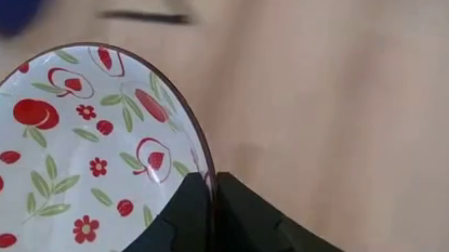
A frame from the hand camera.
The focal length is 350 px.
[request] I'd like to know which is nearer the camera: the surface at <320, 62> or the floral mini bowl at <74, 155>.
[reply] floral mini bowl at <74, 155>
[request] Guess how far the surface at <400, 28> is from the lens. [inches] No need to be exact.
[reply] 14
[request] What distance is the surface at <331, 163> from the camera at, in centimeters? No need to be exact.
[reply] 35
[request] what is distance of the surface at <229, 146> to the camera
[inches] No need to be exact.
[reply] 15
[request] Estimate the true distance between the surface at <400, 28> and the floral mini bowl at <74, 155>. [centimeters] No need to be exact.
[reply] 33
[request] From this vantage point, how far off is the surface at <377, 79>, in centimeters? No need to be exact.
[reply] 35
